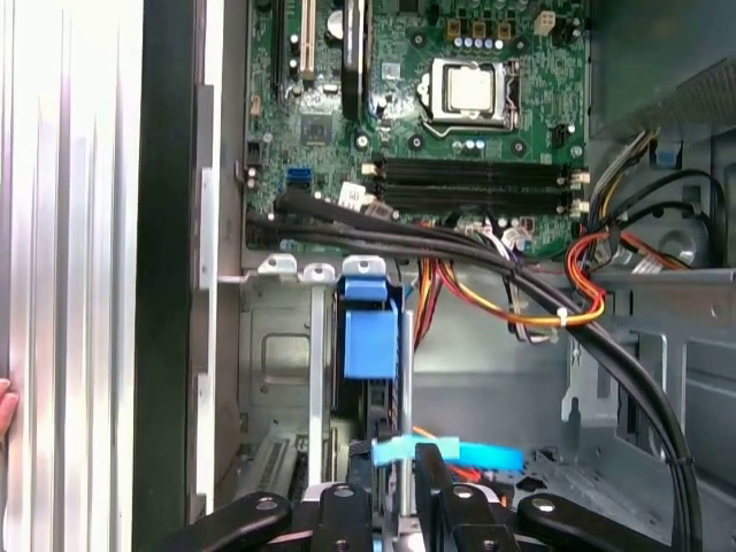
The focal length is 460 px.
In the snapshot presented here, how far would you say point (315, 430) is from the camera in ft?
0.602

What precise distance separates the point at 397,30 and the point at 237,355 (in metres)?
0.260

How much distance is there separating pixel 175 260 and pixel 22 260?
0.803ft

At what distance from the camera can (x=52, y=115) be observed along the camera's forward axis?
1.072 ft

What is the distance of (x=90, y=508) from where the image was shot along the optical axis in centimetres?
32.9

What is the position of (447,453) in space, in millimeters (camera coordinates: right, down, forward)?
(30, 66, 174)

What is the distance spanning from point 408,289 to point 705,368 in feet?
0.590

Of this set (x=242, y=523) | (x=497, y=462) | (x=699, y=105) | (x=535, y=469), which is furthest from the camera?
(x=535, y=469)

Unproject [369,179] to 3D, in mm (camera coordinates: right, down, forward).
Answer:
(1, -71, 317)

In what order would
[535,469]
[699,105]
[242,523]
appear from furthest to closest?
[535,469] → [699,105] → [242,523]

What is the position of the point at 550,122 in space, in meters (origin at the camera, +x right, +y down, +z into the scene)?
(0.134, -0.117, 0.332)

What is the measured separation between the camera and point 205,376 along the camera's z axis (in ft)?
0.553

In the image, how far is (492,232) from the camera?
311 millimetres

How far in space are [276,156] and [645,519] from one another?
0.319m

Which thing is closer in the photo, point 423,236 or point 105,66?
point 423,236

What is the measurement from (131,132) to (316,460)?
0.279 m

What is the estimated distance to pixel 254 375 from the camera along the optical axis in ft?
1.081

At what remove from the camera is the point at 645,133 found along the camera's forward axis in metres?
0.322

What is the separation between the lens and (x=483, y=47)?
0.326m

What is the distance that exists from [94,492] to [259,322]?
0.174 metres

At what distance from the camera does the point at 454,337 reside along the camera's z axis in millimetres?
343

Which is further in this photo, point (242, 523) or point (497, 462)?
point (497, 462)
